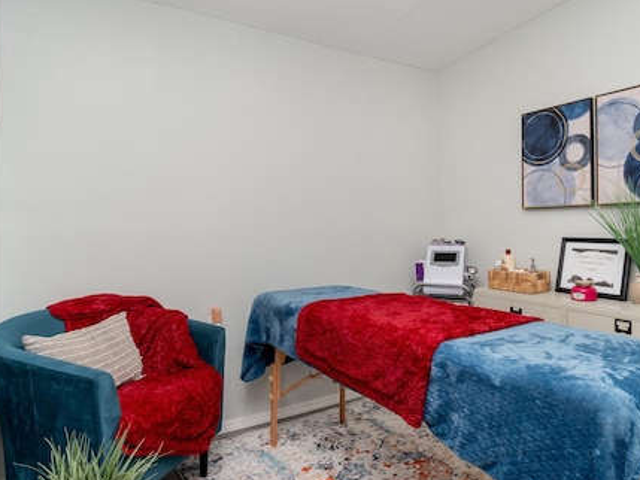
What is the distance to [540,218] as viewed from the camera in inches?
111

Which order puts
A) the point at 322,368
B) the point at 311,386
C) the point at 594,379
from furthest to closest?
1. the point at 311,386
2. the point at 322,368
3. the point at 594,379

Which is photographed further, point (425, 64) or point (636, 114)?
point (425, 64)

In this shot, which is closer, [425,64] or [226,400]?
[226,400]

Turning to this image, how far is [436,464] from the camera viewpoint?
7.65 ft

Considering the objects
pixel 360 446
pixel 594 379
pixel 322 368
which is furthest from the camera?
pixel 360 446

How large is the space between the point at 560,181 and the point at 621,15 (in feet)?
3.12

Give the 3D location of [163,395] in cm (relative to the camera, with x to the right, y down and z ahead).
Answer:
(-65, 66, 205)

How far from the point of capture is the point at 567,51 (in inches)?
103

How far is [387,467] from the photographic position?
2.35 m

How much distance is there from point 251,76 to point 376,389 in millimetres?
2170

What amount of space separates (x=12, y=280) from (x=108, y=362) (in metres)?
0.69

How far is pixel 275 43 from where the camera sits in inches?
122

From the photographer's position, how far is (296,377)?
10.5 ft

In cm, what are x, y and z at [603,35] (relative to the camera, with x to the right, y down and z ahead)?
(161, -116, 241)

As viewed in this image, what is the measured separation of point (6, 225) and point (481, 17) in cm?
291

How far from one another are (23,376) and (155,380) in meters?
0.54

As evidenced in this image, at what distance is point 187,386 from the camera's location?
2140mm

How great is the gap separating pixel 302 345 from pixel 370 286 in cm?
130

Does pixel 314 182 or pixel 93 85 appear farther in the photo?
pixel 314 182

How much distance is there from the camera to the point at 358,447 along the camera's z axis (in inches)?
102

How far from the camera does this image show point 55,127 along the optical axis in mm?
2532

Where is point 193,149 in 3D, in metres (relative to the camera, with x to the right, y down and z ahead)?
(-0.75, -0.54, 2.85)
